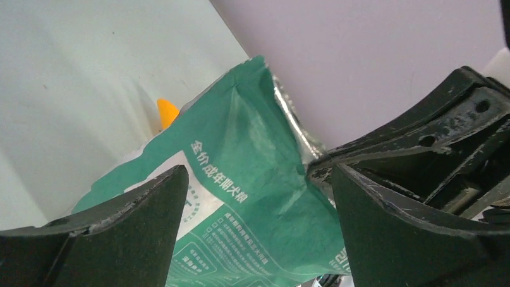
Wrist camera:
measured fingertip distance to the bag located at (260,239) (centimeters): 7.9
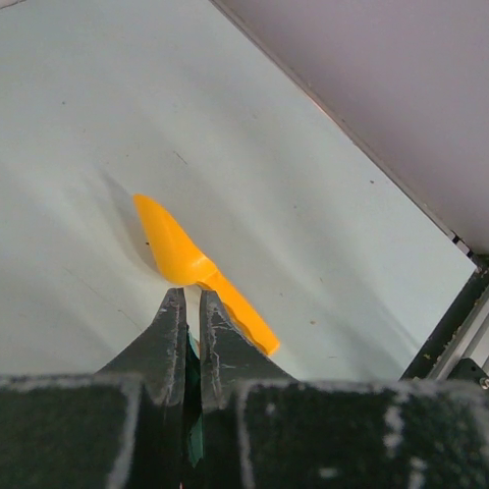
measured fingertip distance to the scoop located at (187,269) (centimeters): 31.6
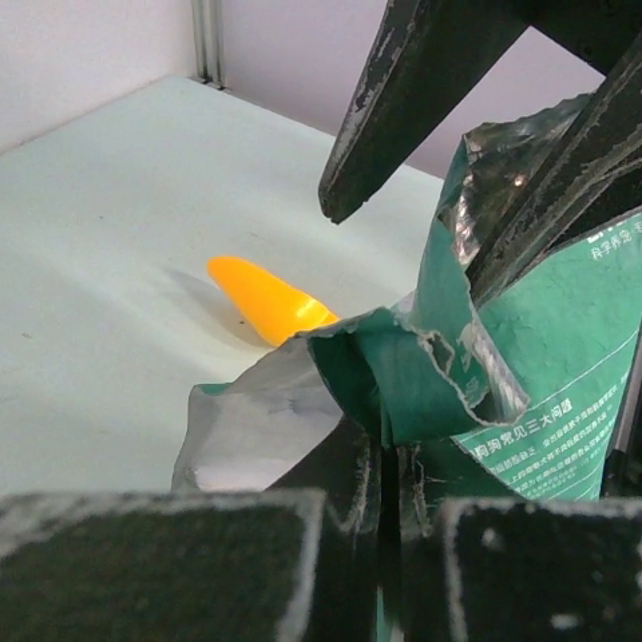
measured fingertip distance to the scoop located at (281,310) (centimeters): 36.8
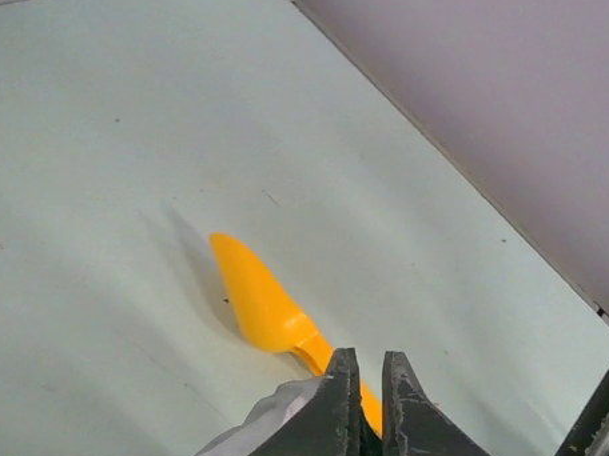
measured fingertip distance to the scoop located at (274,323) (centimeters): 33.3
